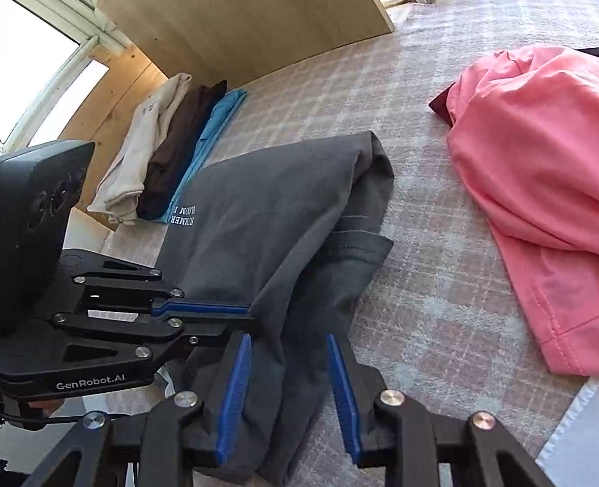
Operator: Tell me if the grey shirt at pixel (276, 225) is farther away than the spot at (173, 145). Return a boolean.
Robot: false
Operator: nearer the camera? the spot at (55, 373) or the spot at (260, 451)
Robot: spot at (55, 373)
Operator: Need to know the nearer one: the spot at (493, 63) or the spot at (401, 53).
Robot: spot at (493, 63)
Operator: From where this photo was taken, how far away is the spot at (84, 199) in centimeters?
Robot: 61.9
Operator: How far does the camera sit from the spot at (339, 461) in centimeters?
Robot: 14.2
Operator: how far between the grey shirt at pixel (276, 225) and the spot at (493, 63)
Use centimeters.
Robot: 20.2
